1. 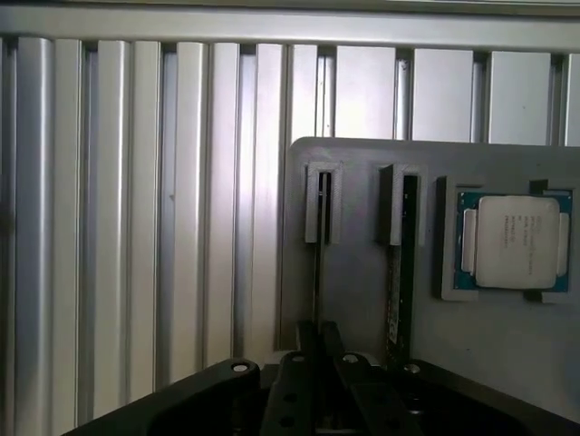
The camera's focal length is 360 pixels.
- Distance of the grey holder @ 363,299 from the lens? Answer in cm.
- Close to 17.4 cm.
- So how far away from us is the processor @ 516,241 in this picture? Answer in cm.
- I'd estimate 16.1 cm.
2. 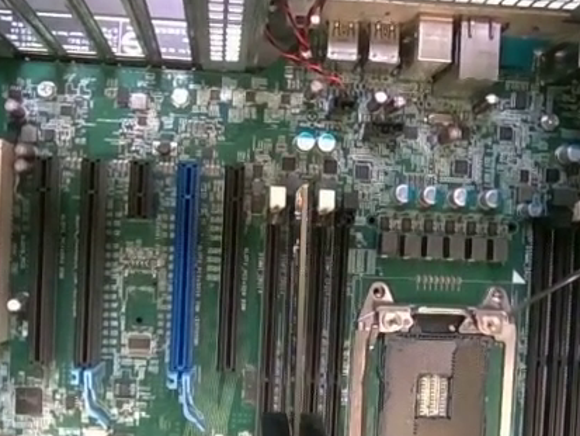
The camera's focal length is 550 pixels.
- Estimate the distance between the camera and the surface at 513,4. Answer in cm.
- Roughly 22.7 cm.
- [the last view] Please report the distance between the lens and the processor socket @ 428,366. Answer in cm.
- Close to 25.2 cm.
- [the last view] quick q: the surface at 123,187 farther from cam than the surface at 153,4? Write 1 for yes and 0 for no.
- 1
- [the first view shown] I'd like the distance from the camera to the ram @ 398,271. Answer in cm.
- The camera is 16.1 cm from the ram @ 398,271.
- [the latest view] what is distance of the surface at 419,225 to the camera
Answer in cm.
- 25.7 cm from the camera.
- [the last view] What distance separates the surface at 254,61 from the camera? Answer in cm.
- Estimated at 24.3 cm.
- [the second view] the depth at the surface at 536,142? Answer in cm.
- Looks like 26.7 cm.
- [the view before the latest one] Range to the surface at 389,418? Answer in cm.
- It's roughly 7.5 cm from the lens.
